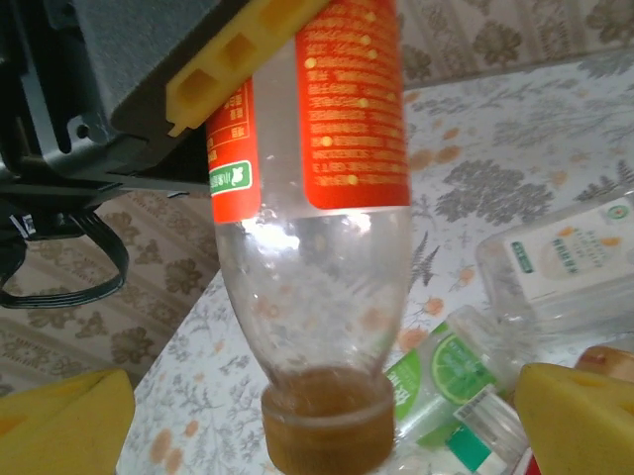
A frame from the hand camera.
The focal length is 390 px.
When a scanner sweeps this picture from top to bottom, does it reach the orange-labelled bottle at 342,148 later than the white-labelled bottle at 566,263?
(1) yes
(2) no
-> 2
If the arm must grab whichever item is horizontally nearer the right edge of the image, which does it take, the white-labelled bottle at 566,263 or the orange-labelled bottle at 342,148?
(1) the orange-labelled bottle
(2) the white-labelled bottle
-> 2
Which side of the white-labelled bottle at 566,263, left or right from the camera's view, is farther from the orange-labelled bottle at 342,148 for a hand to reach in?
(1) left
(2) right
-> 2
